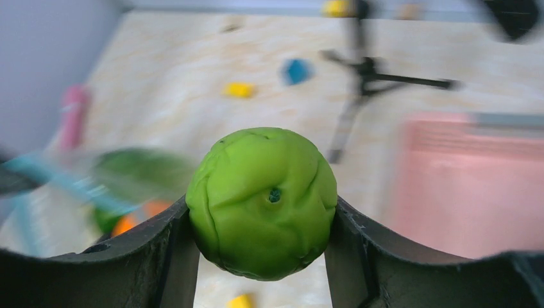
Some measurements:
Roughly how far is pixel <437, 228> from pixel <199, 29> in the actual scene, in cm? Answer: 60.9 cm.
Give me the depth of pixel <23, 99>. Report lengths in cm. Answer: 66.3 cm.
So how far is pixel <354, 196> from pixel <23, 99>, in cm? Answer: 79.3 cm.
